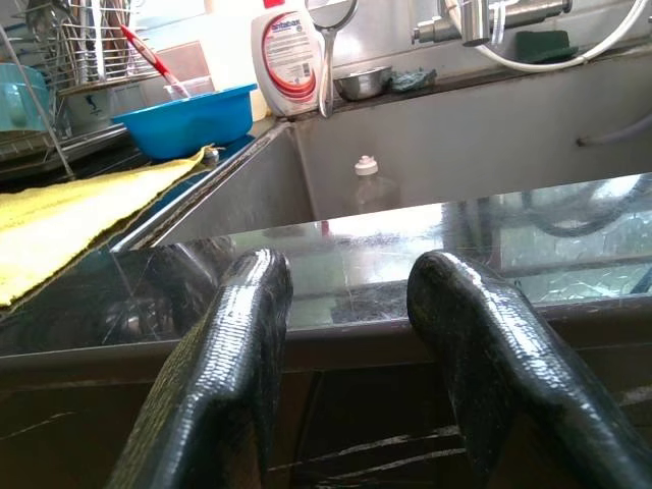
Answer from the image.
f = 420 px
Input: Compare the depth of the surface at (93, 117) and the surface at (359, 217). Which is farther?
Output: surface at (93, 117)
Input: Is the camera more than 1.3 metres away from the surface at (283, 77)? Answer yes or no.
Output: No.
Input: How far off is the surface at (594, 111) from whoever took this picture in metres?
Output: 0.524
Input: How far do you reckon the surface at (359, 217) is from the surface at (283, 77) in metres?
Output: 0.429
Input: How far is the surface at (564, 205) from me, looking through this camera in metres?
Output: 0.153
